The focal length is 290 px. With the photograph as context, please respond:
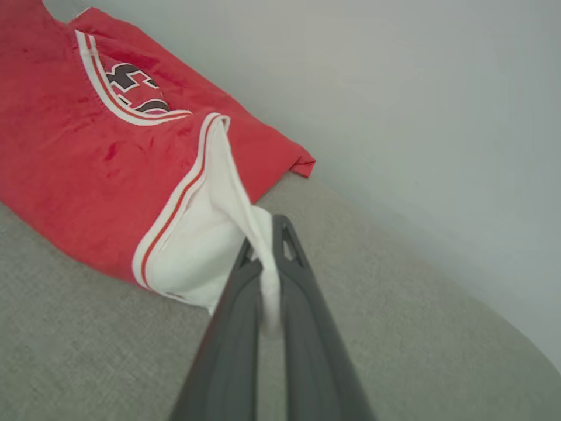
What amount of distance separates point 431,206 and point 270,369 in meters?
0.348

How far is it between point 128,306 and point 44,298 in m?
0.053

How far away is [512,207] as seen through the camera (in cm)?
37.8

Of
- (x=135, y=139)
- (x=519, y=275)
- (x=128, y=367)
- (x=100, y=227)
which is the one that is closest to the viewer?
(x=128, y=367)

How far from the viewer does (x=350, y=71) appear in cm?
36.5

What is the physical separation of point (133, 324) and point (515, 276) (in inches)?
20.35

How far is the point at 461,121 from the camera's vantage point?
34.4 centimetres

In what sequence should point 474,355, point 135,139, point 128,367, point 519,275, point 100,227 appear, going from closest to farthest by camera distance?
point 128,367 < point 100,227 < point 135,139 < point 474,355 < point 519,275

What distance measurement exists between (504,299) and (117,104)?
61.6cm

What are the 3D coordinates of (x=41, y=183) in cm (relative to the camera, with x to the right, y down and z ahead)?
(-18.9, -2.2, 21.3)

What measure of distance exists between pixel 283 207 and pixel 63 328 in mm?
208

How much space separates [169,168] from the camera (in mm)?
243

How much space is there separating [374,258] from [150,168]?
0.245 metres

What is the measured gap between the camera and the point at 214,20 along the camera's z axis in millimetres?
403

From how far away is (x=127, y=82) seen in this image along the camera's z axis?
11.63 inches

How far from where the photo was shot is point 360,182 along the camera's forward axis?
460 mm

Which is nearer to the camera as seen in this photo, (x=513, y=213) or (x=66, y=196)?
(x=66, y=196)

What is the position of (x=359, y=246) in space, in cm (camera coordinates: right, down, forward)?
(8.6, 3.9, 31.8)

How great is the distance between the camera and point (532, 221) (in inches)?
14.77

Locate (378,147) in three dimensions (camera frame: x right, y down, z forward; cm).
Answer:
(13.8, -9.0, 41.1)

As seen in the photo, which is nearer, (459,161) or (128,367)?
(128,367)

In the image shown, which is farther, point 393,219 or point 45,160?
point 393,219

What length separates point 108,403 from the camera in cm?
16.4
